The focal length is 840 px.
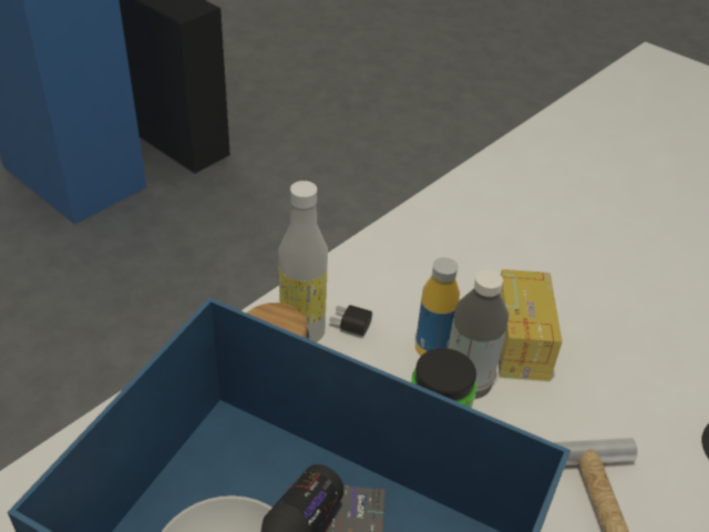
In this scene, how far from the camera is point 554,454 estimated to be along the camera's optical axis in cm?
78.1

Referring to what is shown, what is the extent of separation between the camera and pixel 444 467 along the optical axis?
34.34 inches

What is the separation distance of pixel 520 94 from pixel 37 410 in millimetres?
1877

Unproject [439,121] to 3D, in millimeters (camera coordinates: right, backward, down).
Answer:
(274, -2715, -468)

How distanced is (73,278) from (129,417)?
1.369 metres

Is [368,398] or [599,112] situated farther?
[599,112]

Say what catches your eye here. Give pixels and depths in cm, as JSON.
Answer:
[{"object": "hammer", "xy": [598, 477], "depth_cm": 92.5}, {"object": "bottle", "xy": [305, 261], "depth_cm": 98.6}]

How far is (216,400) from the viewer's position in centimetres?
99.6

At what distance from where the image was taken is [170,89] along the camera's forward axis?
2.309m

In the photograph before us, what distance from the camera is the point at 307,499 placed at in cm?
81.3

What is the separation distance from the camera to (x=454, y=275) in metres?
0.991

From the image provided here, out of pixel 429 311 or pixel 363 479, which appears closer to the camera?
pixel 363 479

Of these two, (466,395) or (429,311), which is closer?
(466,395)

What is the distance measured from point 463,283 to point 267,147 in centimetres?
149.0

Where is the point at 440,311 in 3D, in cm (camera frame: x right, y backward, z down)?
(10.4, -101.5, 5.6)

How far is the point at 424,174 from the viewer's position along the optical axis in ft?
8.181

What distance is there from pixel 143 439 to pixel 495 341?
406mm

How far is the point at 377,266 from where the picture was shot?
1202 mm
